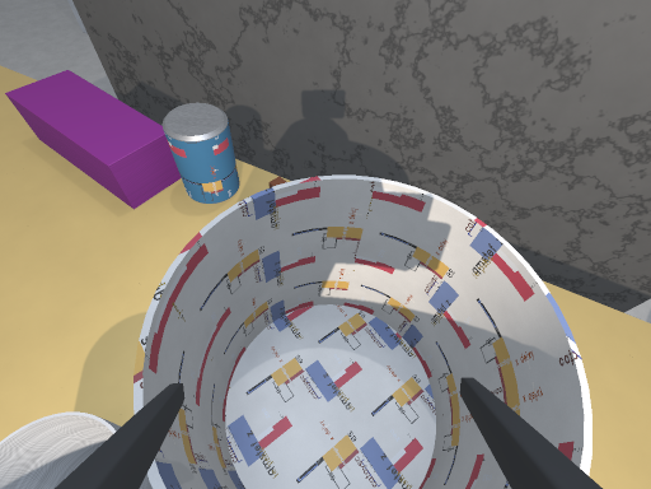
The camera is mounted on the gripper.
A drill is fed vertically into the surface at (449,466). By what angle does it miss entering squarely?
88°
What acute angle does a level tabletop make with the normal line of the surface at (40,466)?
3°
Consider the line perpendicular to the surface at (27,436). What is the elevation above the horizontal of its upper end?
2°
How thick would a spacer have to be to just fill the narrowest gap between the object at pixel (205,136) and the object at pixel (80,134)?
1.1 cm
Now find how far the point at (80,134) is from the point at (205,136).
17.1 cm
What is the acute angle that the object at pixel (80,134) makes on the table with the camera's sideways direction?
36°
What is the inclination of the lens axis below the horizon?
54°
